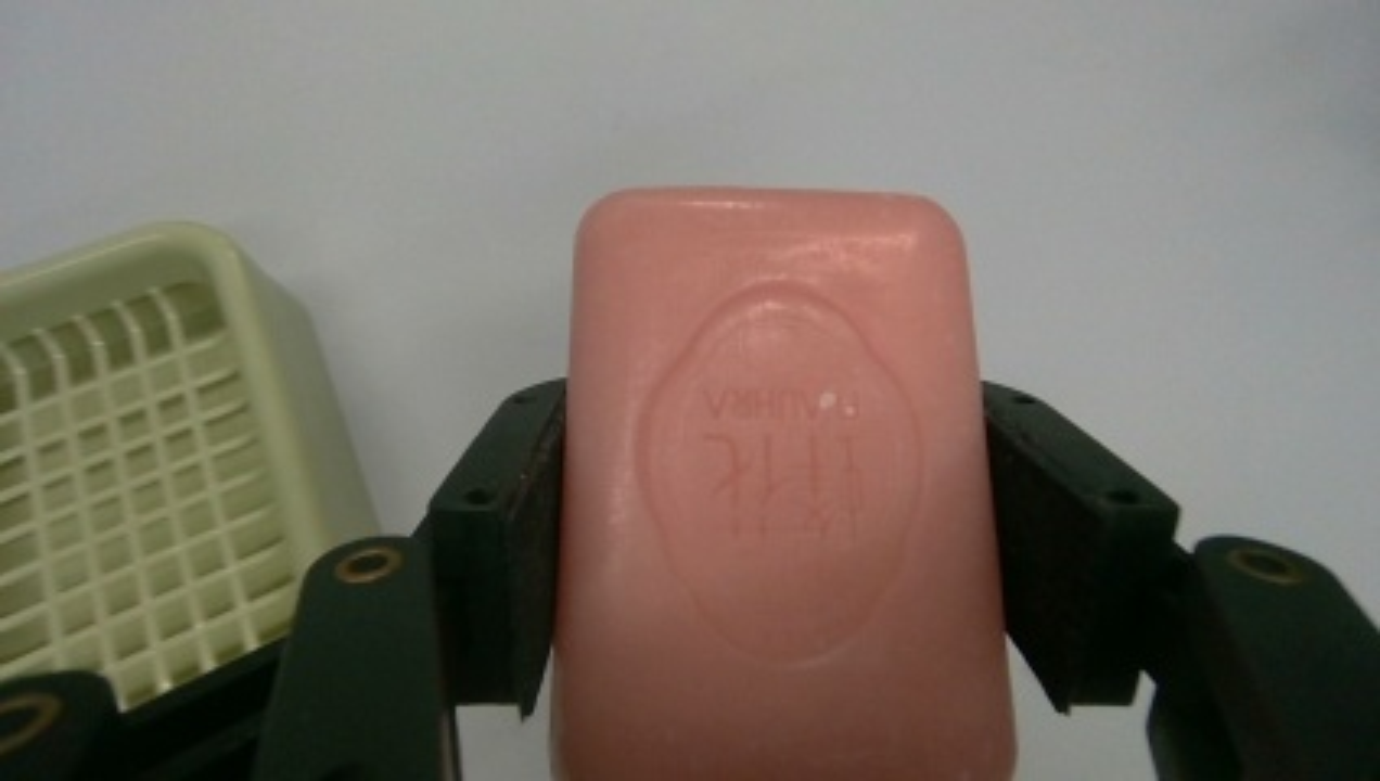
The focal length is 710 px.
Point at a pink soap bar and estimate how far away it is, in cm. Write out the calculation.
Position in the image: (782, 642)
Opposite edges: (567, 484), (987, 484)
Apparent span = 987 - 567 = 420 px
True span ~ 4.9 cm
Distance from the camera = focal length * true span / apparent span = 710 * 4.9 / 420 = 8.3 cm
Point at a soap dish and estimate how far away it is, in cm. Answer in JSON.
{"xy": [183, 486], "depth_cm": 15.9}
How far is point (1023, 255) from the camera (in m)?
0.208
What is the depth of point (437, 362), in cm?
19.0
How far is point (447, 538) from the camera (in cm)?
6.8
